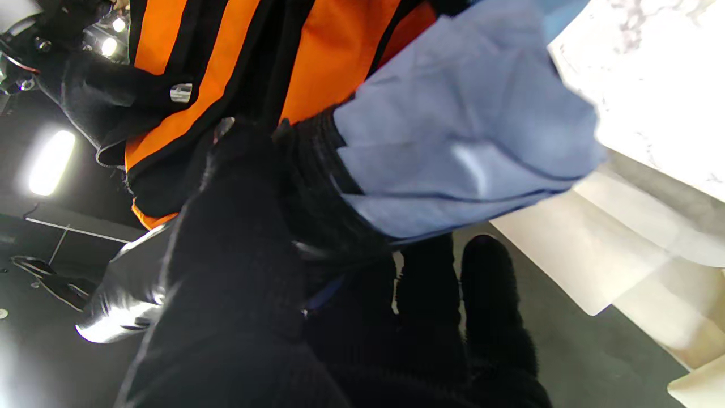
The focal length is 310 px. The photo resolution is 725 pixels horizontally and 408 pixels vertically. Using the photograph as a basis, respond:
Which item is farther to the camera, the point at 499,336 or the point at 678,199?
the point at 678,199

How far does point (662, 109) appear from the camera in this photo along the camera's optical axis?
0.248 meters

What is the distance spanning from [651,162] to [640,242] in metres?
0.236

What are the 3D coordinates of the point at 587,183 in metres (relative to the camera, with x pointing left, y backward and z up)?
(-0.402, -0.533, 0.057)

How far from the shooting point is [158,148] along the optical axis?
0.185 meters

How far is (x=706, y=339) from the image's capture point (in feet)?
1.355

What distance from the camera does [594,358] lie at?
48.1 cm

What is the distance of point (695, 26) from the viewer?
0.174m

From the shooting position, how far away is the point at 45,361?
2186mm

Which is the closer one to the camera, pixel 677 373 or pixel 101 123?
pixel 101 123

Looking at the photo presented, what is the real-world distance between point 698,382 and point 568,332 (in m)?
0.155

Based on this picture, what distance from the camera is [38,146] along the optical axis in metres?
2.973

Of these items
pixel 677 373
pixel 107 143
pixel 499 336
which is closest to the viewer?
pixel 499 336

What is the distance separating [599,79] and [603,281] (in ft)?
1.220

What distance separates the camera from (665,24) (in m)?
0.186

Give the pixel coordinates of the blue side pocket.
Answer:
(458, 130)

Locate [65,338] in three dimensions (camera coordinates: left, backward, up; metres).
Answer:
(2.260, -2.372, -0.947)

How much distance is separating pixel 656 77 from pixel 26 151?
430.0 cm
